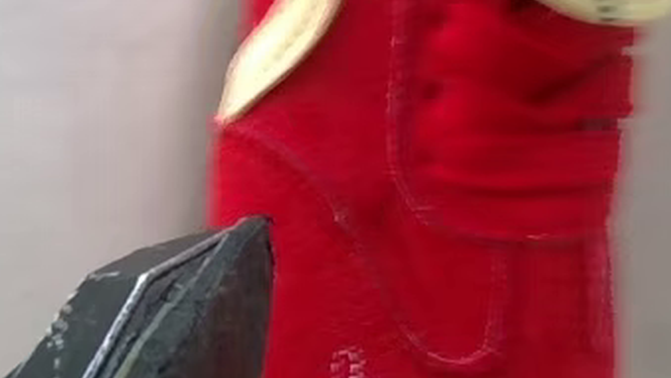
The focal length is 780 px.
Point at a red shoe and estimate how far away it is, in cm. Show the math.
Pixel: (444, 175)
Edges: (226, 77), (621, 141)
Size in the image = sqrt((621 - 226)**2 + (141 - 77)**2) = 400 px
Real size ~ 7.0 cm
Distance from the camera = focal length * real size / size in the image = 780 * 7.0 / 400 = 13.7 cm
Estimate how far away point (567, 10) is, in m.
0.119
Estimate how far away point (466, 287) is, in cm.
12.8
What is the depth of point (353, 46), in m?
0.132
